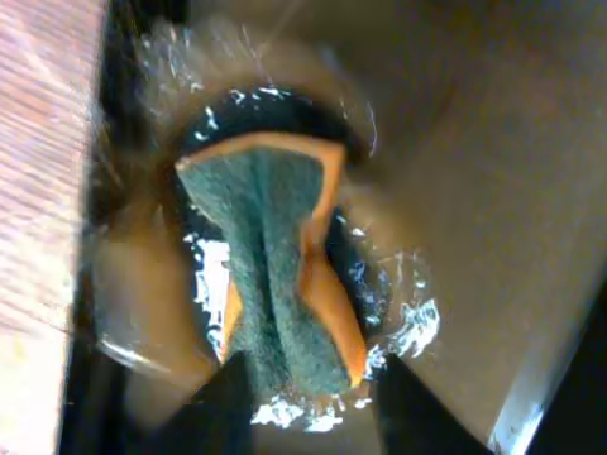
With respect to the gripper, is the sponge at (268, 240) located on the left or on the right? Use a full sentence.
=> The lateral correction needed for the sponge at (268, 240) is to the left.
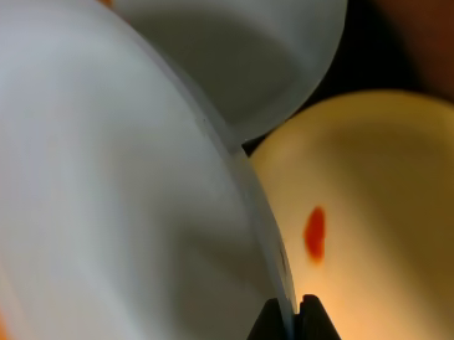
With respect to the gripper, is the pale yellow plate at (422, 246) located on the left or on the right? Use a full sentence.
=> The lateral correction needed for the pale yellow plate at (422, 246) is to the right.
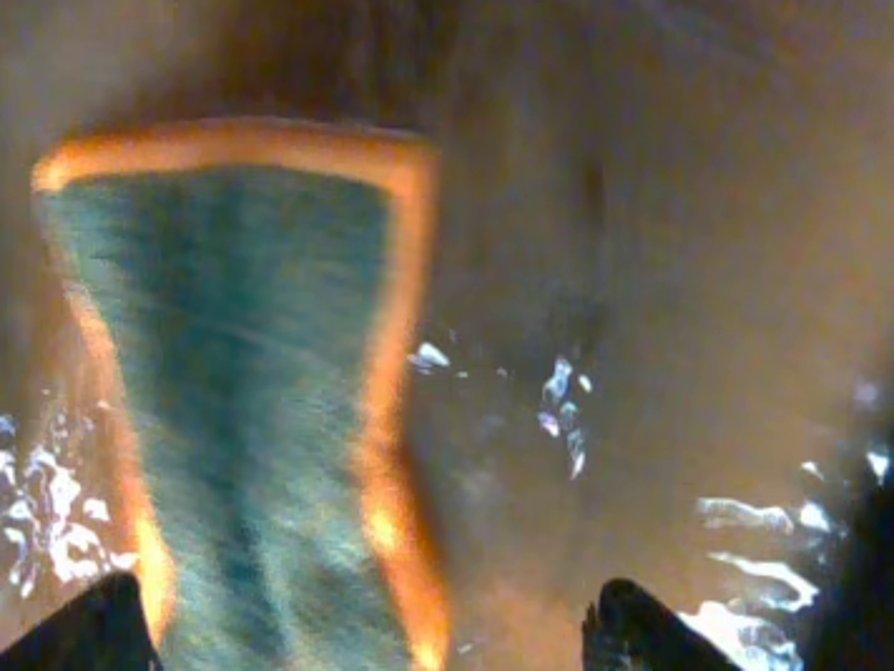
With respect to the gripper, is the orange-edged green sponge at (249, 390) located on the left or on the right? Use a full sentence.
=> The lateral correction needed for the orange-edged green sponge at (249, 390) is to the left.
